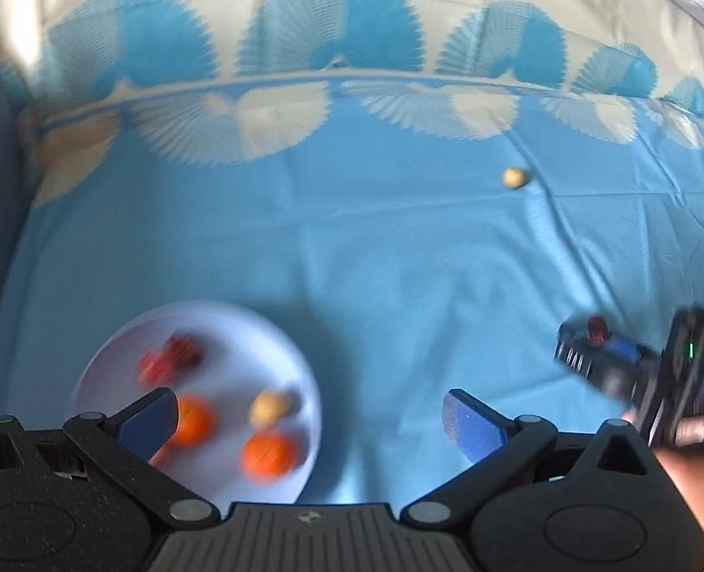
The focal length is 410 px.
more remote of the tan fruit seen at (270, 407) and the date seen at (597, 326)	date
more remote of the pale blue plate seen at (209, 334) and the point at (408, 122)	point at (408, 122)
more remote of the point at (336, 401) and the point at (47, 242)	point at (47, 242)
